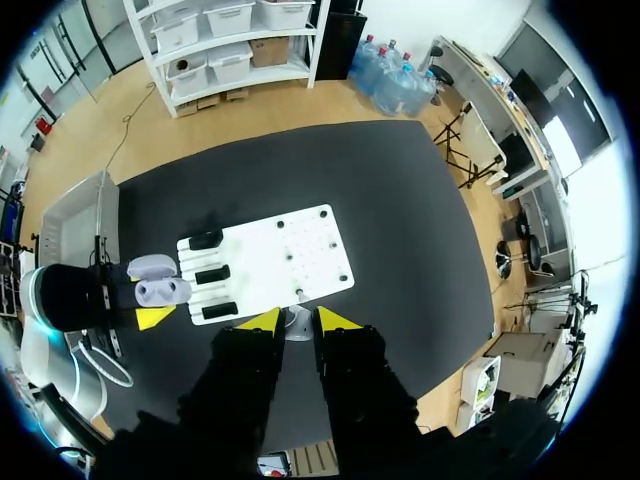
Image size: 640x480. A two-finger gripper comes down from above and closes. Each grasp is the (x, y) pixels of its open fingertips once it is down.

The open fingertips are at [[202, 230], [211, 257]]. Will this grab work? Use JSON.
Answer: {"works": true}

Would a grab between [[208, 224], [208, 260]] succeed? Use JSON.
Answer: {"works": true}

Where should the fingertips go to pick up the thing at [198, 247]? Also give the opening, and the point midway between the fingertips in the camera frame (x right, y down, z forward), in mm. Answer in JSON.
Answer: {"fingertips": [[207, 230], [211, 256]], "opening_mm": 47, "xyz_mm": [-170, 17, 342]}

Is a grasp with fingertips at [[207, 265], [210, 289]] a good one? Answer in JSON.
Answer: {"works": true}

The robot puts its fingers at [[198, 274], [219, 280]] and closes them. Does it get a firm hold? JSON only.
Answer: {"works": false, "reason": "finger_hits_object"}

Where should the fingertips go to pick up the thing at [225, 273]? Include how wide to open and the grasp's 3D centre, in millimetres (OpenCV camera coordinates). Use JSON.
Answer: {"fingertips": [[213, 263], [218, 287]], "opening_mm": 41, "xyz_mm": [-153, 72, 329]}

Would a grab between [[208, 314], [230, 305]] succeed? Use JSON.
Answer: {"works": false, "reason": "too_narrow"}

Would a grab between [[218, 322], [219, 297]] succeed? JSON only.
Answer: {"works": true}

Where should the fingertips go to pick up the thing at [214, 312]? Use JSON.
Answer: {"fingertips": [[220, 297], [226, 321]]}

